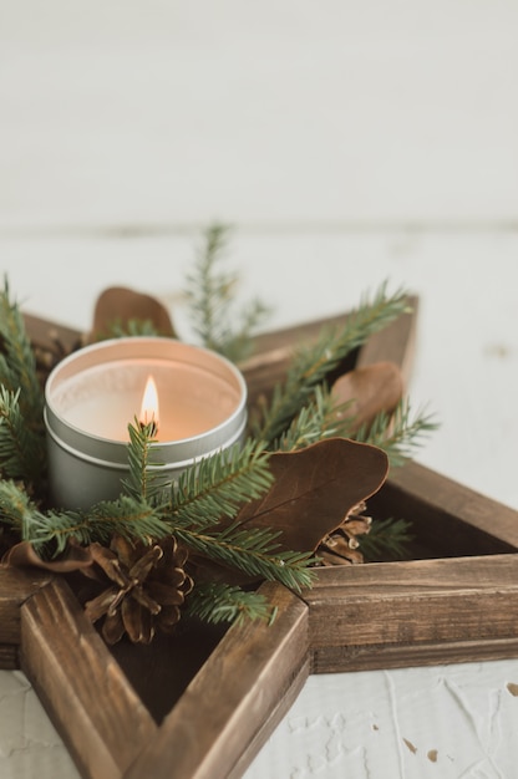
**Question:** camera to the pine cone at pixel 138,587 distance pls
In mm, please. Leave out the unit.
**Answer:** 515

**Question:** Guess how far the evergreen sprig at pixel 324,361 is from the lens. In mm, please. Leave out the unit.
**Answer:** 611

**Question:** How far does the camera sit from the lit candle, in mm? Leave out the unit.
**Answer:** 588

**Question:** Which is the more faraway one, the spot at pixel 264,388 or the curled dry leaf at pixel 316,490?
**Answer:** spot at pixel 264,388

**Question:** Which is the more distant of the spot at pixel 371,576 and the spot at pixel 75,280?
**Answer:** spot at pixel 75,280

**Question:** Let me know the depth of the spot at pixel 227,393. In mm, please. Leave out the unit.
**Answer:** 581

